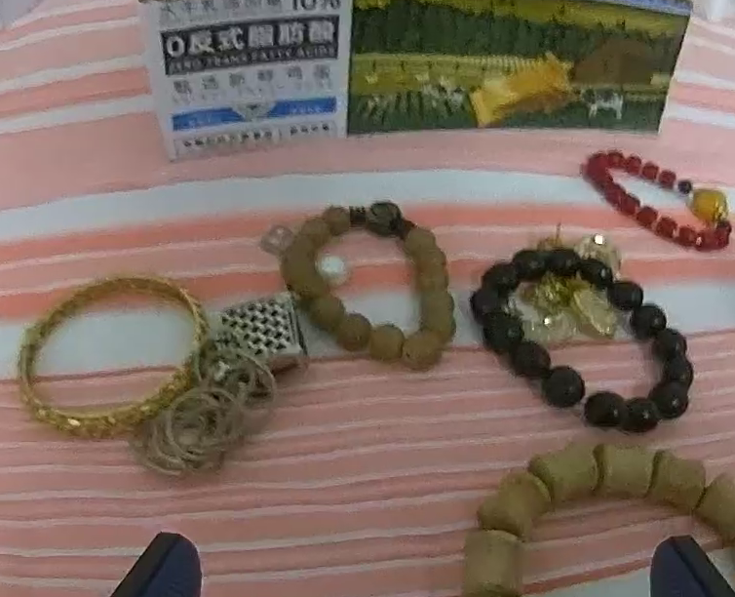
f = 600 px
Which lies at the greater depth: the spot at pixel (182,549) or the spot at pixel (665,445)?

the spot at pixel (665,445)

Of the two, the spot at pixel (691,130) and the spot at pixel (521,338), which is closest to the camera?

the spot at pixel (521,338)

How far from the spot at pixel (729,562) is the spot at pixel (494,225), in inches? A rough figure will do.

6in

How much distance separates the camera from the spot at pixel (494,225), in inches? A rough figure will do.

9in

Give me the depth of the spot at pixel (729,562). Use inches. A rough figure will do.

5in

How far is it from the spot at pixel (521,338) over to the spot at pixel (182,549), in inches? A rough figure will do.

5in

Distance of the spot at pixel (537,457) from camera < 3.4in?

no

